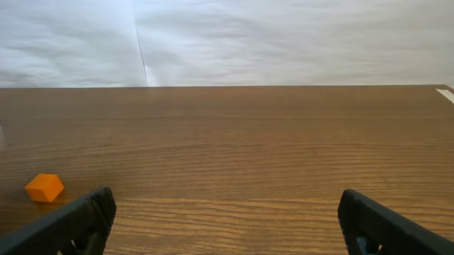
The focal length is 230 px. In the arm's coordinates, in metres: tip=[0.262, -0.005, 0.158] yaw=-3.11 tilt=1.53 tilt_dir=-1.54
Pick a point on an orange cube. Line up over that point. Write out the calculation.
Orange cube: pixel (45, 187)
Where the gripper would land: below the image
Gap right in the image ≈ -0.248 m
Gap up in the image ≈ 0.151 m
Image right, in the arm's axes = (cos(yaw), sin(yaw)) = (cos(-3.11), sin(-3.11)) = (-1.000, -0.032)
Image up, in the arm's axes = (-sin(yaw), cos(yaw)) = (0.032, -1.000)
Move = gap right × image right + gap up × image up = -0.248 × (-1.000, -0.032) + 0.151 × (0.032, -1.000) = (0.253, -0.143) m
New position = tip + move = (0.262, -0.005) + (0.253, -0.143) = (0.515, -0.148) m
Length of the move = √(0.253² + (-0.143)²) = 0.291 m
Lined up to begin with (within 0.02 m)? 0.291 ≥ 0.02, so no
